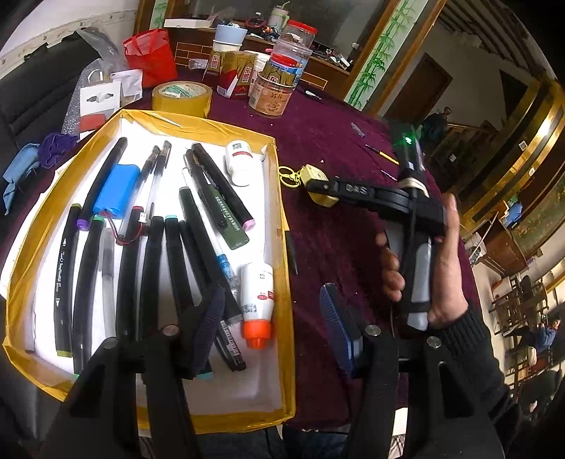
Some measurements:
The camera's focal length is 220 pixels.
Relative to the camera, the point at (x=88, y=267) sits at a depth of 5.1 inches.
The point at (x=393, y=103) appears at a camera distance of 139.2 inches.
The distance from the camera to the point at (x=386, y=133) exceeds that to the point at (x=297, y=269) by 17.7 inches.
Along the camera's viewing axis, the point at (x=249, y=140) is 10.7 inches out.
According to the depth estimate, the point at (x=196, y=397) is 4.6 inches from the camera.
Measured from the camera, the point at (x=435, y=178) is 92.8 inches away.
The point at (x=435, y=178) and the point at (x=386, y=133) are 100.1 inches apart.
